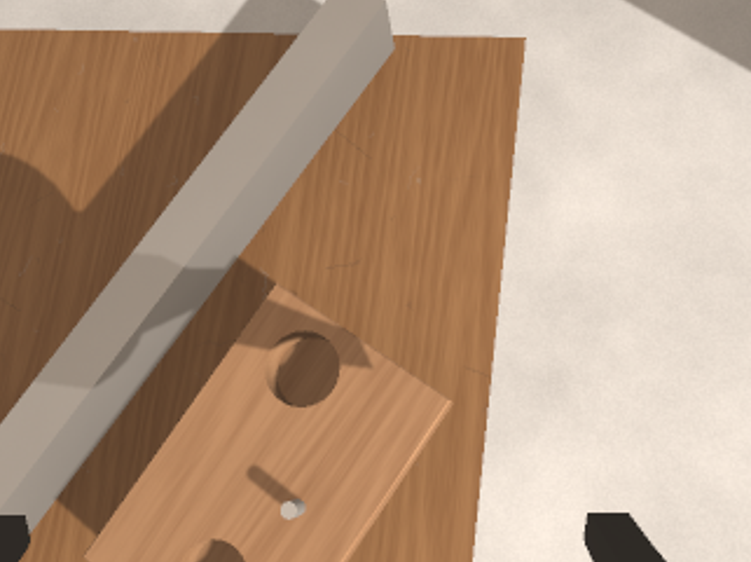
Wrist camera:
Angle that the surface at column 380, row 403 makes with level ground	0°
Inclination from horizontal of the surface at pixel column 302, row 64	0°
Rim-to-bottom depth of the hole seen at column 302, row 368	0.4 in
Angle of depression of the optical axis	72°
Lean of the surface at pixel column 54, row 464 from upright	0°
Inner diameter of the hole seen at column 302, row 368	0.8 in
